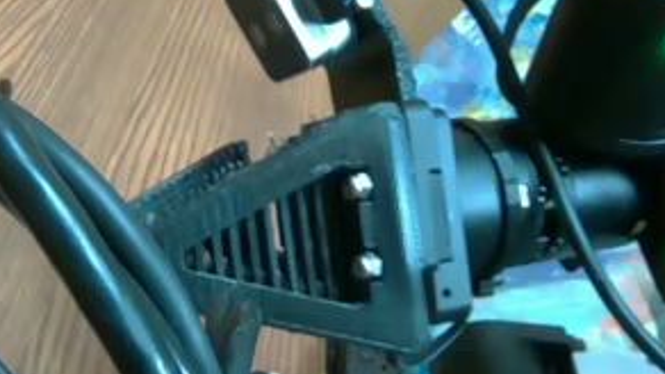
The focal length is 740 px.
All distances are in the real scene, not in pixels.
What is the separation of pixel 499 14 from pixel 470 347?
0.56 meters

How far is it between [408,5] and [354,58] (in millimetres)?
626

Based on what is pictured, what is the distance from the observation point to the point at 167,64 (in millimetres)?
638

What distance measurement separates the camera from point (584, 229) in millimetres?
280

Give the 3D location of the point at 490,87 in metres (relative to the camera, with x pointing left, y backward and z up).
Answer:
(-0.195, -0.960, 0.125)

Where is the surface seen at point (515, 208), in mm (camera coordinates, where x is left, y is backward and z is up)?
(-61, -262, -7)

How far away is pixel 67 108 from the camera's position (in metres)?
0.52

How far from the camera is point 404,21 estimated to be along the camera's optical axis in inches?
34.73

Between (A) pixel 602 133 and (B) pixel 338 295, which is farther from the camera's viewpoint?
(A) pixel 602 133

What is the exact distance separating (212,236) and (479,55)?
0.79m

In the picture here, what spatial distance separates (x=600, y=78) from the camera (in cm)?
25.3

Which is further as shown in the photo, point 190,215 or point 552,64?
point 552,64

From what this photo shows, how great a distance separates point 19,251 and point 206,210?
0.917ft

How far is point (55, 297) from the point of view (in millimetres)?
422

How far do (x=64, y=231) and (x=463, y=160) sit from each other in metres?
0.20

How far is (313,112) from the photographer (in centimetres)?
75.8

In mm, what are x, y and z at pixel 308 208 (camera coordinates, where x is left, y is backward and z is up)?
(7, -200, -6)

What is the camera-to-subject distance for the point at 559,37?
259 millimetres

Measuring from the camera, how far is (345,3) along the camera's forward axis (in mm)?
246
